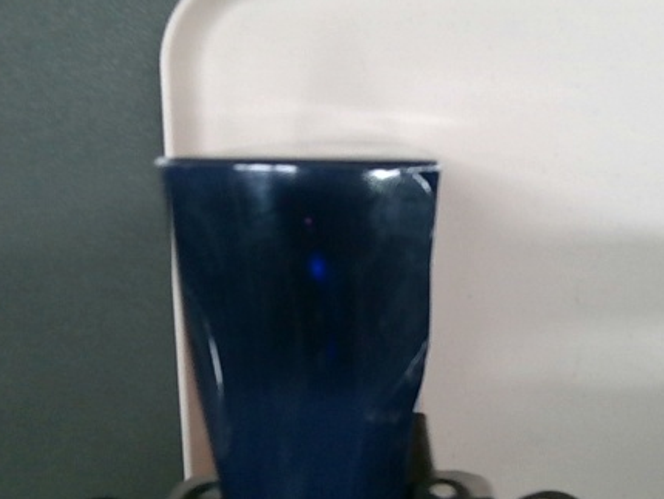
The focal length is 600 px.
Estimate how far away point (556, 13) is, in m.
0.18
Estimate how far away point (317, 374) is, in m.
0.10
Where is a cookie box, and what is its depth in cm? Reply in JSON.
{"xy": [301, 359], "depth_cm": 10.2}
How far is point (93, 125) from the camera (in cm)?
18.8
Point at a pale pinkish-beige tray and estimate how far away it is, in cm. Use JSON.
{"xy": [623, 173], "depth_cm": 18.7}
